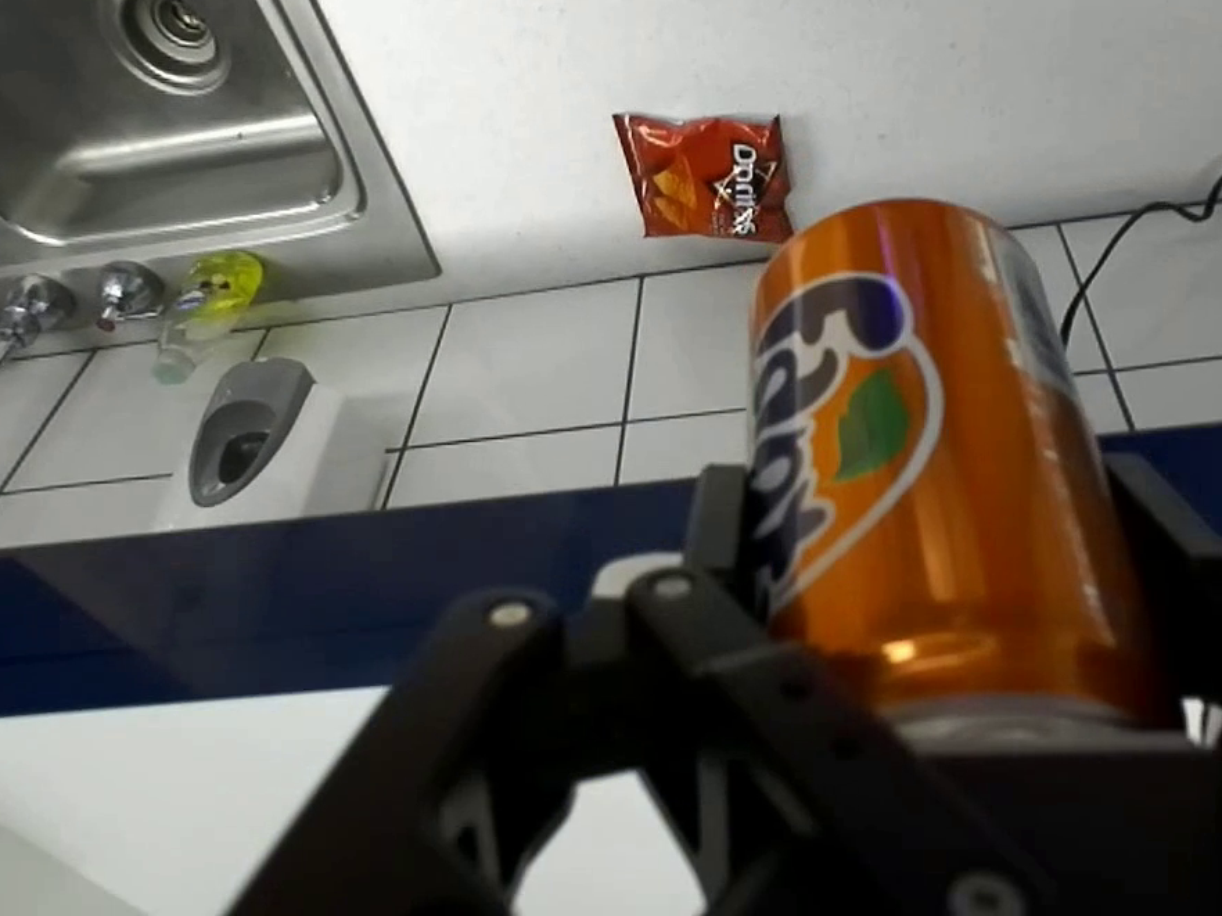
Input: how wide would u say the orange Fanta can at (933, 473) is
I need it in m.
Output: Approximately 0.052 meters
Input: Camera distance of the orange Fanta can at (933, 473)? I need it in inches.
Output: Approximately 5.3 inches
